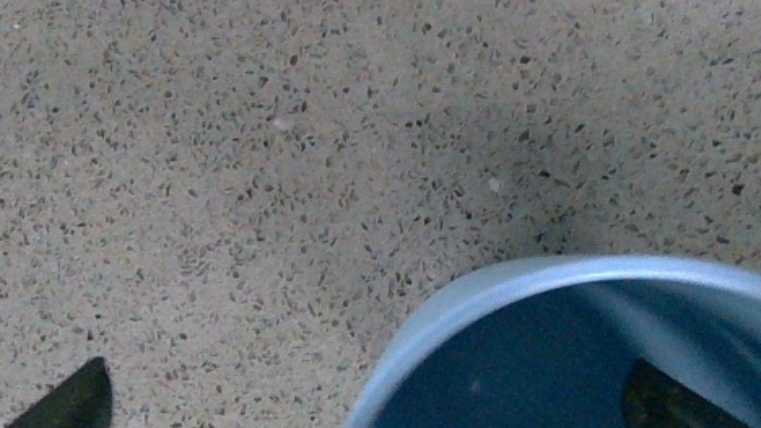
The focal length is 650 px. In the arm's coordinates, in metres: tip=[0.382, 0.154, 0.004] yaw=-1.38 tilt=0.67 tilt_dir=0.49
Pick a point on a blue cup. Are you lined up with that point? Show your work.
Blue cup: pixel (504, 373)
Spot straight below the gripper: (356, 382)
Gap right in the image ≈ 0.029 m
Gap up in the image ≈ -0.004 m
Image right, in the arm's axes = (cos(yaw), sin(yaw)) = (cos(-1.38), sin(-1.38)) = (0.190, -0.982)
Image up, in the arm's axes = (-sin(yaw), cos(yaw)) = (0.982, 0.190)
Move = gap right × image right + gap up × image up = 0.029 × (0.190, -0.982) + (-0.004) × (0.982, 0.190) = (0.002, -0.029) m
Goal = tip + move = (0.382, 0.154) + (0.002, -0.029) = (0.384, 0.125) m
Length of the move = √(0.002² + (-0.029)²) = 0.029 m
Lined up (within 0.02 m)? 0.029 ≥ 0.02, so no
